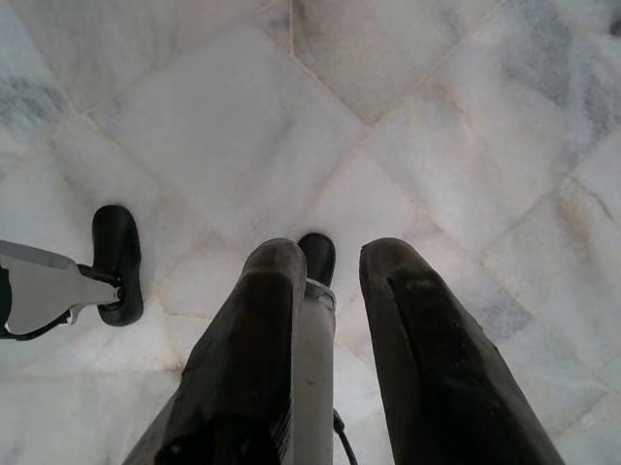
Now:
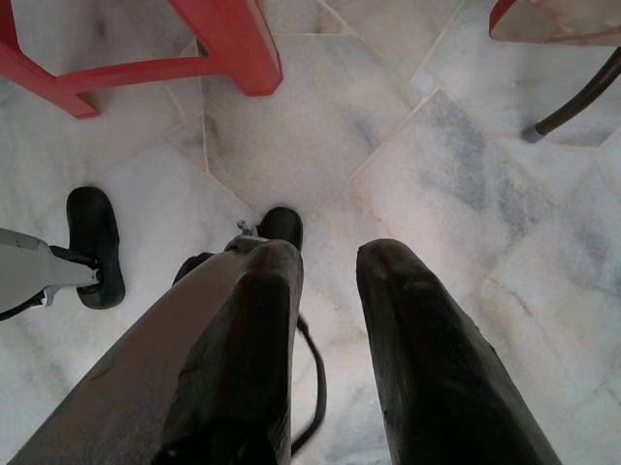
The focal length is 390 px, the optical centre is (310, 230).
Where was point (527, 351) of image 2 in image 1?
[605, 256]
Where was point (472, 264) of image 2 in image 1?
[552, 162]
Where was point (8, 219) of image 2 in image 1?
[88, 95]
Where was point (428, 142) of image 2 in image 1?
[514, 34]
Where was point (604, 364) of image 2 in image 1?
out of view
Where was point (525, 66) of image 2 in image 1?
out of view
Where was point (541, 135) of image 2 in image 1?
out of view
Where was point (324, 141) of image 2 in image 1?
[410, 29]
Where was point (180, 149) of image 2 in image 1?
[266, 30]
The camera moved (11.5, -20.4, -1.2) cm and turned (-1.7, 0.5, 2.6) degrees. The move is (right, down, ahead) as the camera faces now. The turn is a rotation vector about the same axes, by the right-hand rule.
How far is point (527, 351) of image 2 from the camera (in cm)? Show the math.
Same point in image 1: (605, 256)
Lens distortion: small
Without the rotation = (605, 256) rotated by (1.7, -0.5, -2.6) degrees = (600, 231)
Shift in y = 231 − 351 = -120 px
Pixels from centre = 231 − 230 = 1 px
Depth = (focal length × move down − pixels from centre × move ahead) ÷ shift = (390 × (-20.4) − 1 × (-1.2)) ÷ (-120) = (-7956 − (-1.2)) ÷ (-120) = -7954.8 ÷ (-120) = 66.3 cm
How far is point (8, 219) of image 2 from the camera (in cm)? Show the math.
Same point in image 1: (88, 95)
Lens distortion: small
Without the rotation = (88, 95) rotated by (1.7, -0.5, -2.6) degrees = (75, 92)
Shift in y = 92 − 219 = -127 px
Pixels from centre = 92 − 230 = -138 px
Depth = (focal length × move down − pixels from centre × move ahead) ÷ shift = (390 × (-20.4) − (-138) × (-1.2)) ÷ (-127) = (-7956 − 165.6) ÷ (-127) = -8121.6 ÷ (-127) = 63.9 cm
